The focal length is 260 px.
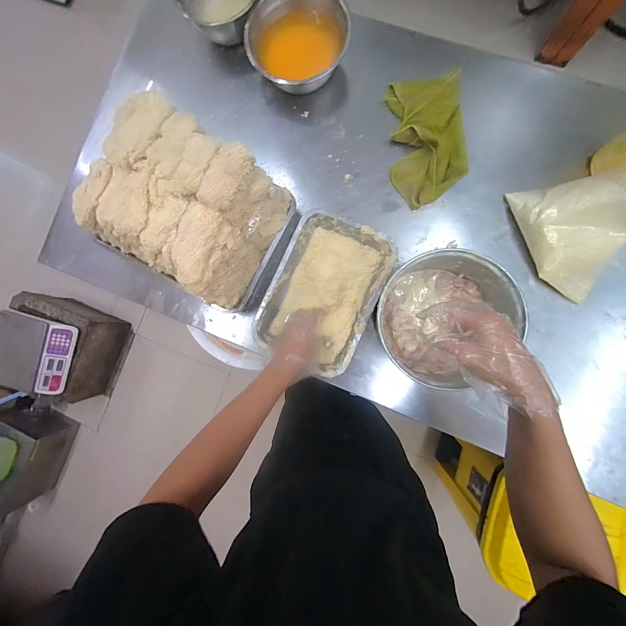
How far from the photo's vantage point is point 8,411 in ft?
4.65

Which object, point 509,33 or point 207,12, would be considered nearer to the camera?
point 207,12

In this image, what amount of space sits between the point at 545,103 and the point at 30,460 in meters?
2.57

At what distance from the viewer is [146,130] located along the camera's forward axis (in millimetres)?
463

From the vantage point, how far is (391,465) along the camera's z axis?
482mm

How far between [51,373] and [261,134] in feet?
4.82

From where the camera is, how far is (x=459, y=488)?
3.781 feet

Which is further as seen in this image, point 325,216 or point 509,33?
point 509,33

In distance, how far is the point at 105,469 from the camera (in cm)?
166.6

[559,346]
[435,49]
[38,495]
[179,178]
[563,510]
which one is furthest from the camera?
[38,495]

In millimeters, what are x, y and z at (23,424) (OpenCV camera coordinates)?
(-1570, 603, 1433)

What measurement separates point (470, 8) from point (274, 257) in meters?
1.96

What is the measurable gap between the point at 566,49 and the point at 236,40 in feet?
6.00

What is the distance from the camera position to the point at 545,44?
137.9 cm

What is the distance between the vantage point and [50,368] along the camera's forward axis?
125.7cm

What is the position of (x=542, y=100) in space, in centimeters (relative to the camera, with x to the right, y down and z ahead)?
(53.9, -49.9, 62.1)

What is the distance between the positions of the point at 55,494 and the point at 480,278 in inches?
95.44

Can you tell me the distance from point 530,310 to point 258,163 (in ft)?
2.19

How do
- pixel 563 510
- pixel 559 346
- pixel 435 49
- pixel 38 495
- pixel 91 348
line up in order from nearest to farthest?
pixel 563 510 < pixel 559 346 < pixel 435 49 < pixel 91 348 < pixel 38 495

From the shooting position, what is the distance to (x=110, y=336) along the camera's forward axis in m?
1.46

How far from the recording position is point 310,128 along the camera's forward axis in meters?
0.60

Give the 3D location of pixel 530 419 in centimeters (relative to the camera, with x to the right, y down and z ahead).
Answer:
(23.3, 11.4, 28.3)
